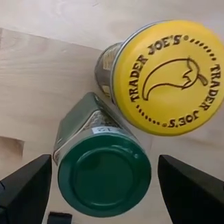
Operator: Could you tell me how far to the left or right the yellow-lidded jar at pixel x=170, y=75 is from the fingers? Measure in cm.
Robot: Compared with the fingertips, the yellow-lidded jar at pixel x=170, y=75 sits off to the side by 2.5 cm to the right.
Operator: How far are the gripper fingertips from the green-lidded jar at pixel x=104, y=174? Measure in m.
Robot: Right now, the green-lidded jar at pixel x=104, y=174 is 0.009 m from the gripper tips.
